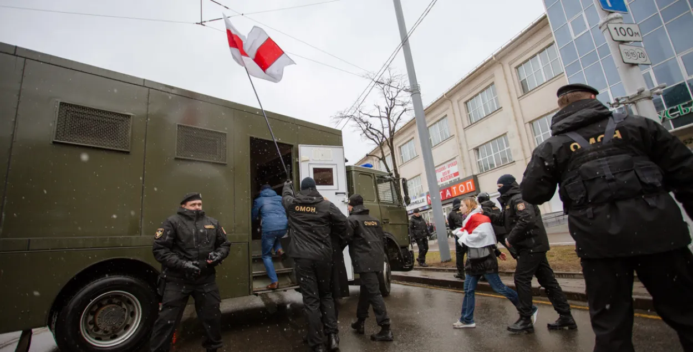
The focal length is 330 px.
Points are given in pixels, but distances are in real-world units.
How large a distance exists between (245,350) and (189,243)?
1.40m

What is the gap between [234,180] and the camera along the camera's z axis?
4.67 metres

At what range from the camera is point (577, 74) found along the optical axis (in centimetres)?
1445

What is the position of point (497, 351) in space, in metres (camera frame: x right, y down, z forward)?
(1.48, 1.72, 3.26)

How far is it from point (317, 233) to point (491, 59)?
58.3 ft

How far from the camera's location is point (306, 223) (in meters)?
3.89

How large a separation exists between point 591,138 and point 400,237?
18.0 ft

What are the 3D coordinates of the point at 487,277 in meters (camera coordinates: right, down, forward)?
(1.71, 1.24, 4.04)

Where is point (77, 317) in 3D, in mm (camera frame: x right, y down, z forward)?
(-2541, 1337, 3146)

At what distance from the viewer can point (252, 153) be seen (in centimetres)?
672

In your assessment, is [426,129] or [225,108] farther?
[426,129]

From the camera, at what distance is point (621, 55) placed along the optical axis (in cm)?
391

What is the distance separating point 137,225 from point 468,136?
2014cm

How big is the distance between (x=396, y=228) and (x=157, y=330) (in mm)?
5085

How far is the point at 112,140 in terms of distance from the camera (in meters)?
3.70

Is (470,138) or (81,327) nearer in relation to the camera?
(81,327)

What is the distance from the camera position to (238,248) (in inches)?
174

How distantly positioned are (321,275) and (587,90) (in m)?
2.99

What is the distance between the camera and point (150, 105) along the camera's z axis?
4.05 m

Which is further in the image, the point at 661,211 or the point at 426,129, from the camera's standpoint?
the point at 426,129

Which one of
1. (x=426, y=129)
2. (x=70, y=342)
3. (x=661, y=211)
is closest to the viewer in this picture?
(x=661, y=211)

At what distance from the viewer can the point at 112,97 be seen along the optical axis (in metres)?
3.78

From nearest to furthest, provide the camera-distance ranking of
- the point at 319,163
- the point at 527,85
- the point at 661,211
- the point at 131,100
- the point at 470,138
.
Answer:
1. the point at 661,211
2. the point at 131,100
3. the point at 319,163
4. the point at 527,85
5. the point at 470,138
